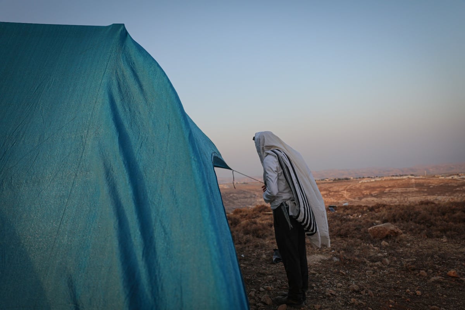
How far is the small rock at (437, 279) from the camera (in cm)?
404.7
